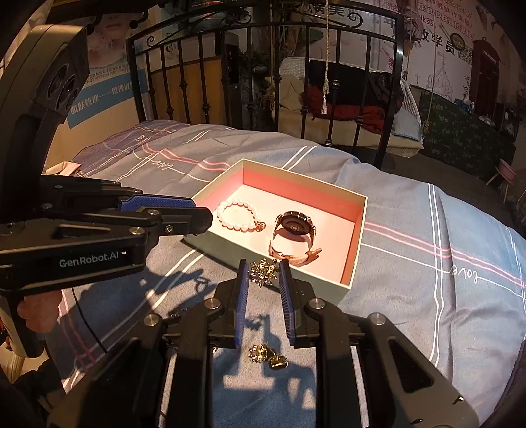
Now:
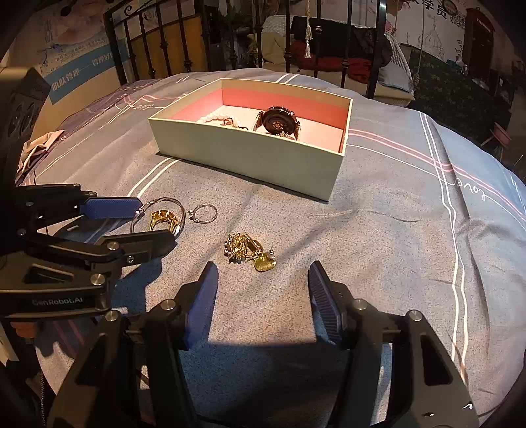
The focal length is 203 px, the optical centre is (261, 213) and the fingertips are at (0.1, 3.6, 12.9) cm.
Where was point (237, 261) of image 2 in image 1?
[258, 361]
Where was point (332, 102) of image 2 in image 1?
[347, 198]
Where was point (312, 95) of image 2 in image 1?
[328, 189]
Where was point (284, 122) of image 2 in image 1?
[301, 226]
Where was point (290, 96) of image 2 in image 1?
[306, 188]
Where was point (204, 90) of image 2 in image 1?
[227, 174]
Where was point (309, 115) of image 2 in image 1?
[324, 206]
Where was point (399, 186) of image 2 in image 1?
[396, 290]
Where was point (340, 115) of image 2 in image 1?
[353, 210]
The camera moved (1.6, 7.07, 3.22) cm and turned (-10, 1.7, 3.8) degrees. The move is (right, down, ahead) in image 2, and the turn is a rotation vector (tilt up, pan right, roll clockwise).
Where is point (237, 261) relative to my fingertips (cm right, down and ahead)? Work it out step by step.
In image 1: (258, 361)
Lens distortion: too large to triangulate
Depth ≈ 12.9 cm
Right of the camera = (x − centre x) × depth ÷ focal length = (237 − 261) × 12.9 ÷ 203 = -1.5 cm
Down from the camera = (y − centre y) × depth ÷ focal length = (261 − 213) × 12.9 ÷ 203 = 3.1 cm
From the fingertips = (right, down, depth) − fingertips = (-1.5, 3.1, 12.9) − (0.1, 3.6, 12.9) = (-1.6, -0.5, 0.0) cm
Between the fingers? yes
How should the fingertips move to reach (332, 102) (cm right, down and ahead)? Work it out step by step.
In image 1: (347, 198)
Lens distortion: too large to triangulate
Depth ≈ 22.4 cm
Right of the camera ≈ 9.2 cm
Down from the camera ≈ -14.3 cm
From the fingertips = (right, down, depth) − fingertips = (9.2, -14.3, 22.4) − (0.1, 3.6, 12.9) = (9.1, -17.9, 9.5) cm
Between the fingers? no
